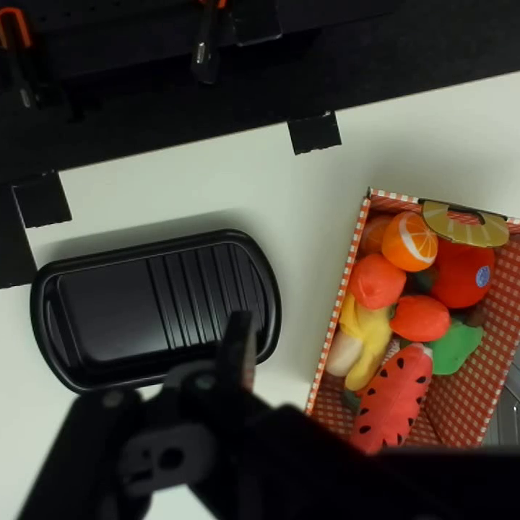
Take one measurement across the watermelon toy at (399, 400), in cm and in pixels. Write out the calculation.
True span ≈ 5.5 cm
Edge pixels: (368, 385), (420, 411)
Span in the image = √((420 − 368)² + (411 − 385)²) = 58 px
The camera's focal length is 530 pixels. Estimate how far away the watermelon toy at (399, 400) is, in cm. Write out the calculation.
Depth = focal length × true span / span in the image = 530 × 5.5 / 58 = 50.3 cm
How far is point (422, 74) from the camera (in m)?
1.231
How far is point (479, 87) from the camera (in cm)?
52.8
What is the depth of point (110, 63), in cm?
56.2
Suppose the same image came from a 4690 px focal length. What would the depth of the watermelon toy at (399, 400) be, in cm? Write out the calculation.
Depth = focal length × true span / span in the image = 4690 × 5.5 / 58 = 444.7 cm
